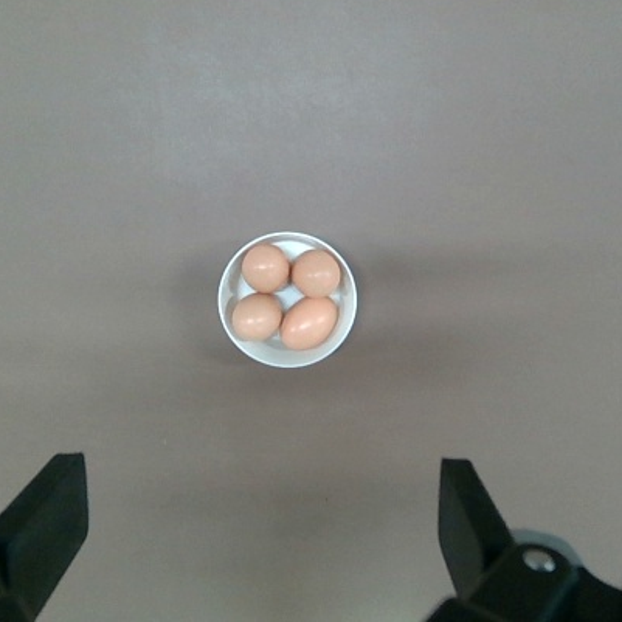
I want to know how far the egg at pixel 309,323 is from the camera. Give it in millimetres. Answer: Roughly 514 millimetres
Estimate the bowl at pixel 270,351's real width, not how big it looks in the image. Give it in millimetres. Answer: Roughly 122 millimetres
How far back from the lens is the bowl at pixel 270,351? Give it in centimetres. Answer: Roughly 52.9 centimetres
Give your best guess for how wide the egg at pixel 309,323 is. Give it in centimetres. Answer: Roughly 4.6 centimetres
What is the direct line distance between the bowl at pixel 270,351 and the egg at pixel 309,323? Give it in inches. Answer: Roughly 1.8 inches
